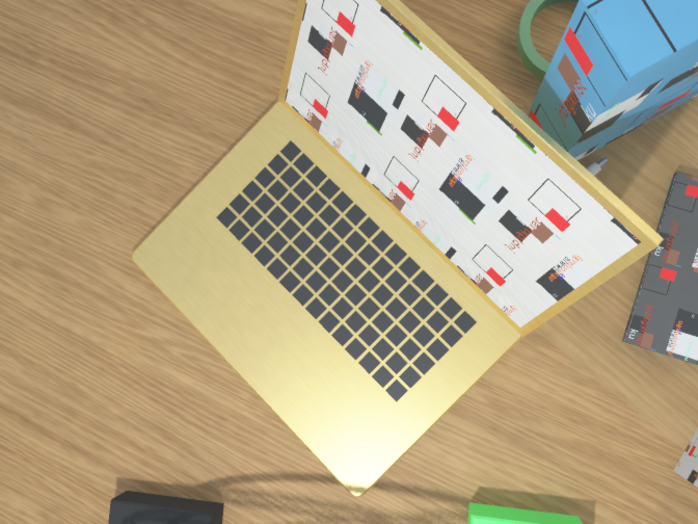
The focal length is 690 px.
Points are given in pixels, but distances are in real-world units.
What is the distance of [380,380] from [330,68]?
0.300 m

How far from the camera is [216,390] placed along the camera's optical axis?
2.331ft

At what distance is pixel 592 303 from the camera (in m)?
0.668

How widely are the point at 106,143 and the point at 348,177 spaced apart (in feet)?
0.892

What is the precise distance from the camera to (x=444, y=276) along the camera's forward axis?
2.219 ft

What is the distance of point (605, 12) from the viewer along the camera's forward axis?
0.394 metres

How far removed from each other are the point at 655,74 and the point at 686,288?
290mm

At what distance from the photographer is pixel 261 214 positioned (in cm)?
70.5

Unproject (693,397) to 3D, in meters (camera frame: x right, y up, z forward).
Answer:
(0.325, -0.128, 0.650)

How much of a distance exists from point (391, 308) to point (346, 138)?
172 mm

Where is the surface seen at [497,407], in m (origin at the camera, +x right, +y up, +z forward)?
(0.145, -0.142, 0.673)

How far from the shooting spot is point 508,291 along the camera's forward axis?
2.075 ft

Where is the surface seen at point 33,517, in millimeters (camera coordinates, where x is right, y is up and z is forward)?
(-336, -272, 727)

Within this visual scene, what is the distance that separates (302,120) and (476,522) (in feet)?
1.386

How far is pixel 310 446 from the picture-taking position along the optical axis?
2.238 ft

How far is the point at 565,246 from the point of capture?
54.1 cm

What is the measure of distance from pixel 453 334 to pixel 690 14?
0.364 metres

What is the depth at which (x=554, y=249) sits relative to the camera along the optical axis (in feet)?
1.811
